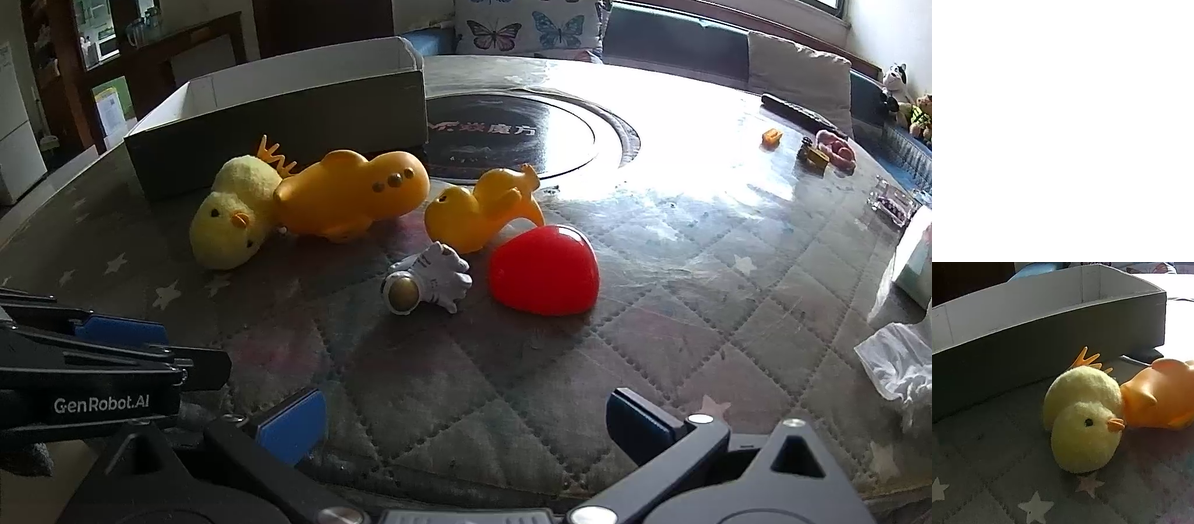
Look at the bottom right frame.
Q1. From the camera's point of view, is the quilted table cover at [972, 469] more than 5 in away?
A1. yes

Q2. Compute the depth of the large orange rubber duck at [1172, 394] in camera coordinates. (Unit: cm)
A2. around 22.6 cm

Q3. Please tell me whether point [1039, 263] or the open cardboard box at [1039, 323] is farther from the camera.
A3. point [1039, 263]

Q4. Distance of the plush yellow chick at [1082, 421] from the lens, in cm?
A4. around 20.4 cm

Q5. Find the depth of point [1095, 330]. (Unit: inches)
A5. around 12.6 in

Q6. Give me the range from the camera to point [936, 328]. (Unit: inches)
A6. around 17.4 in

